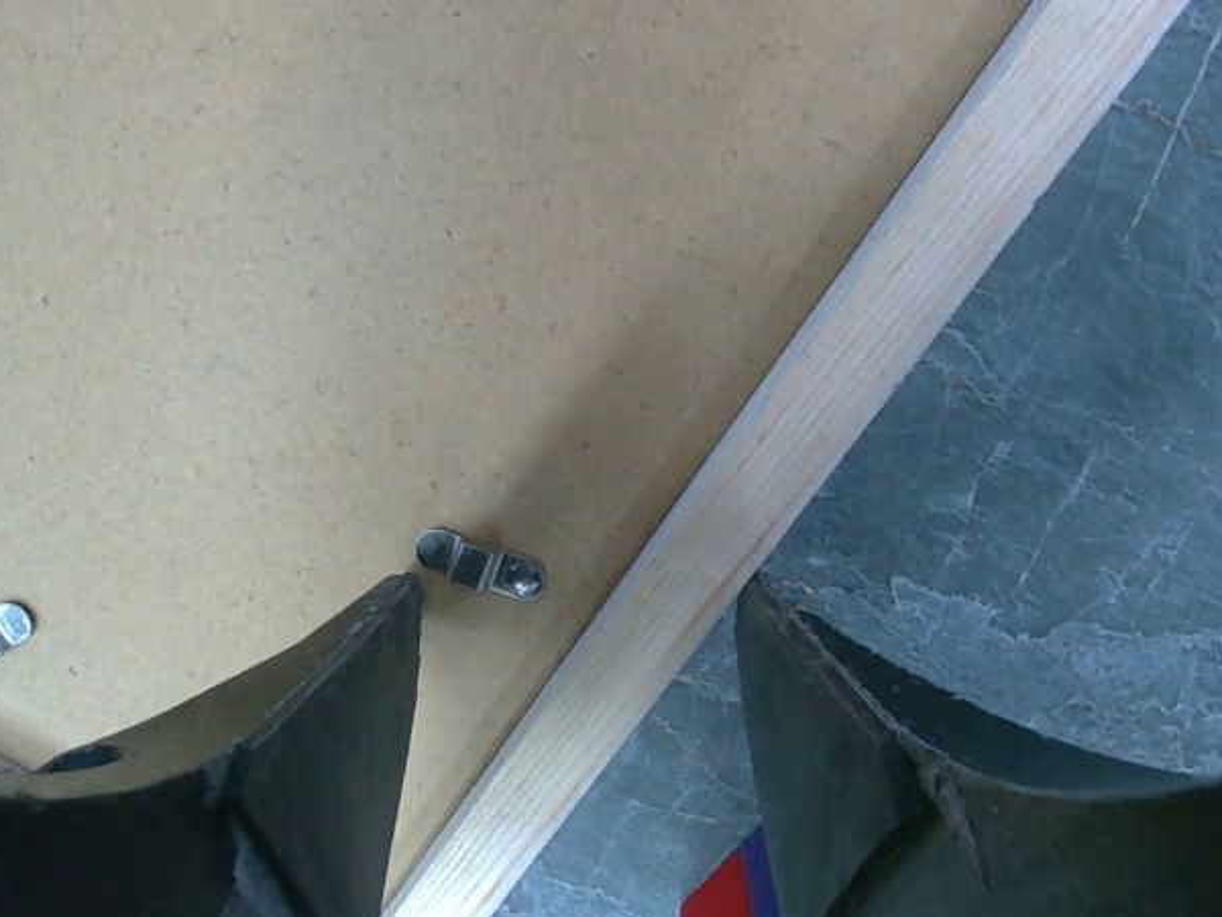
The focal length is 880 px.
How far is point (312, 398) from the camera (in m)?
0.14
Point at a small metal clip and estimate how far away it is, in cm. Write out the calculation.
Pixel: (479, 569)
Edge pixels: (415, 545), (543, 587)
Size in pixels = √((543 − 415)² + (587 − 545)²) = 135 px
True size ≈ 2.3 cm
Distance from the camera = focal length × true size / size in pixels = 880 × 2.3 / 135 = 15.0 cm
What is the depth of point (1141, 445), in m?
0.15
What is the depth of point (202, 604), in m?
0.16
